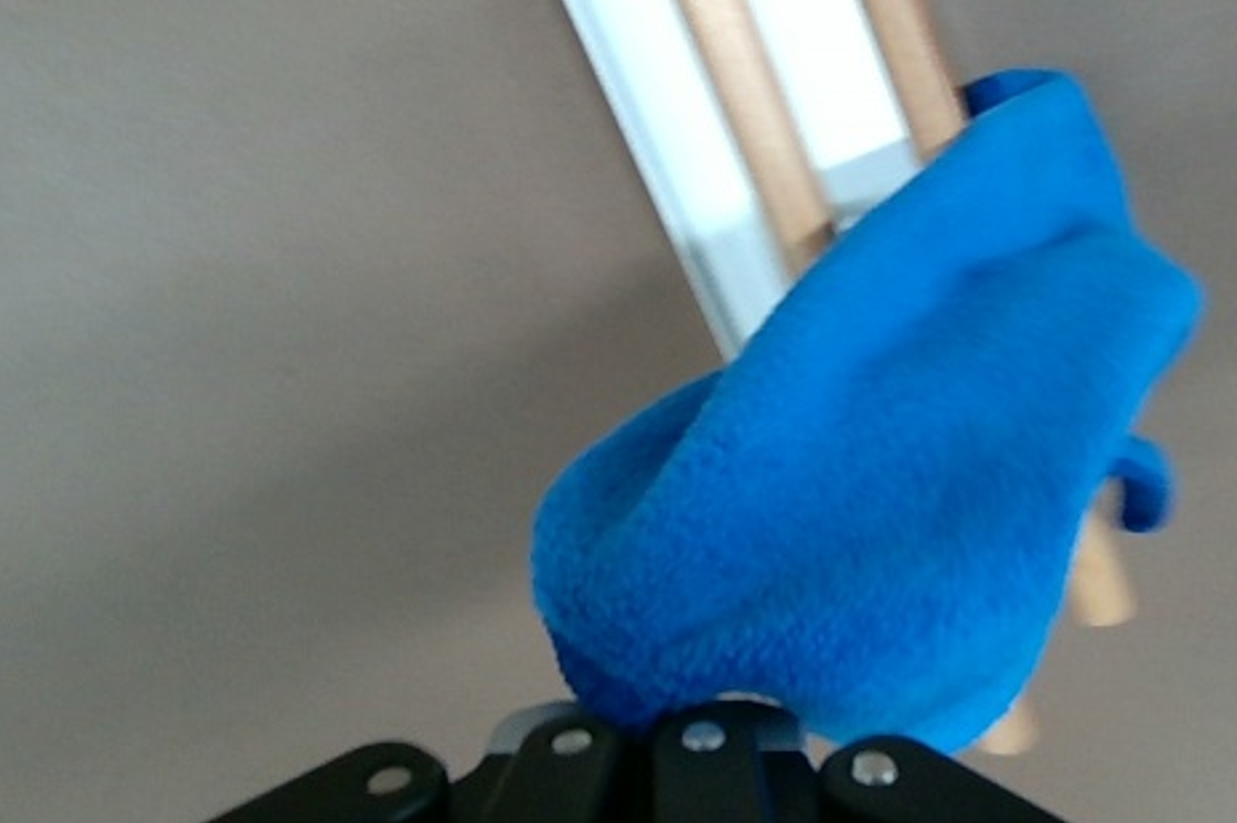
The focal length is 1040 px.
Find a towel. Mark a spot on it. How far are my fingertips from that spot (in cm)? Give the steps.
Where the fingertips would meet: at (665, 657), depth ≈ 16.4 cm
Towel: at (833, 534), depth ≈ 14.3 cm
Forward = object depth - fingertip depth = 14.3 - 16.4 = -2.1 cm
Right of the fingertips ≈ 2.4 cm
Down from the fingertips ≈ -2.5 cm
Straight-line distance = √(forward² + right² + down²) = √((-2.1)² + 2.4² + (-2.5)²) = 4.1 cm
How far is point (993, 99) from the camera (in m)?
0.333
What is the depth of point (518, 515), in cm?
36.9
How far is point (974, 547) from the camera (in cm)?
14.6
